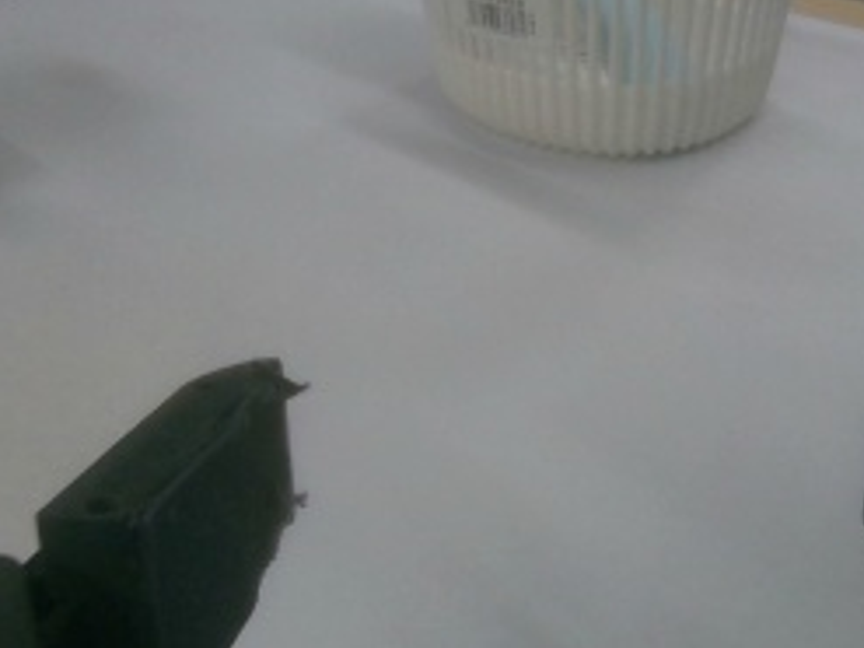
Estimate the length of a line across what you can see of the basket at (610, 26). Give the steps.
True size ≈ 13.2 cm
Opposite edges: (435, 43), (778, 43)
Apparent size = 778 − 435 = 343 px
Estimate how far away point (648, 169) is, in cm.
29.2
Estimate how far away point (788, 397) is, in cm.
20.7
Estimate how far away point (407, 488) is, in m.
0.191
